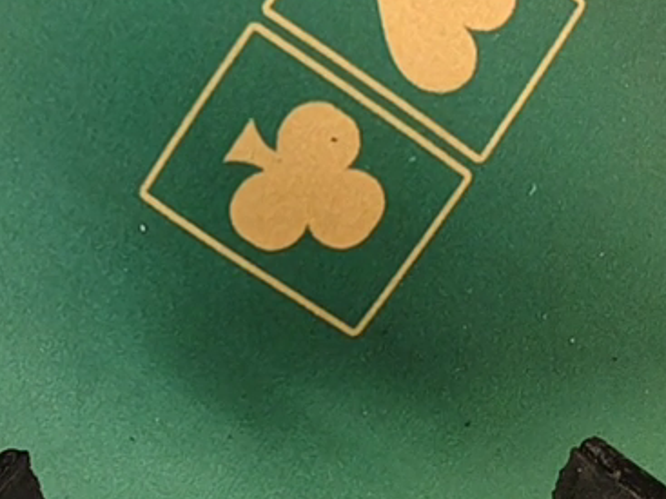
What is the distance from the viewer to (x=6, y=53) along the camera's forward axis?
11.5 cm

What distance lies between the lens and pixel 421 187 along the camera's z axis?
4.95 inches

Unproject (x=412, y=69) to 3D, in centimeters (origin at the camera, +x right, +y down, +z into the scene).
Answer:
(1.6, -3.6, 12.0)

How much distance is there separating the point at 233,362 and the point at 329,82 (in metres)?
0.063

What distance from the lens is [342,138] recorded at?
4.83 inches

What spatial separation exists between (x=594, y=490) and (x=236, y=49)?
4.13 inches

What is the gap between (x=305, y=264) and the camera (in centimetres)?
12.9

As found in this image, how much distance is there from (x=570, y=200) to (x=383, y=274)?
0.044 m

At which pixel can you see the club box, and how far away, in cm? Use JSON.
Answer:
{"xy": [305, 185], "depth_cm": 12.5}

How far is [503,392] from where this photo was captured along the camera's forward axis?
0.451 feet

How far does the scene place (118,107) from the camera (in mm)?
119

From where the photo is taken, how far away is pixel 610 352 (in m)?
0.137

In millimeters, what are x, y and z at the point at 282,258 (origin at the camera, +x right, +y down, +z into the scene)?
(-11, 2, 128)

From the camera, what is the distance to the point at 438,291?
0.430 feet
